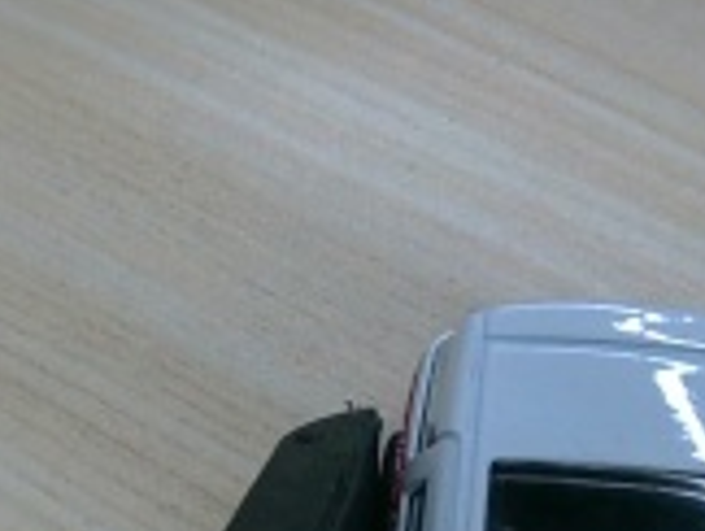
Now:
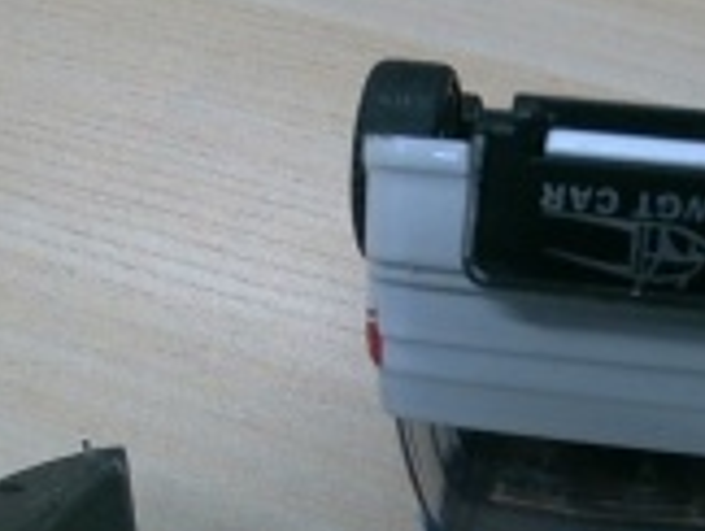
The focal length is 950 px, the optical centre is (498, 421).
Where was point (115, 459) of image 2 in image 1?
on the gripper
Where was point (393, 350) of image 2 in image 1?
moved
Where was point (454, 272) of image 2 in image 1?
moved
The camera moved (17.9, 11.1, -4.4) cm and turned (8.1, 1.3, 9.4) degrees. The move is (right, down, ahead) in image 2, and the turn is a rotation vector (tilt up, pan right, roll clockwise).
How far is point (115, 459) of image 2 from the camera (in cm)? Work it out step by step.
In image 1: it moves with the camera, so can't triangulate
Depth ≈ 7.8 cm
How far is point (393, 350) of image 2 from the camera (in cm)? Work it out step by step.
In image 1: it moved, so can't triangulate
Depth ≈ 5.9 cm
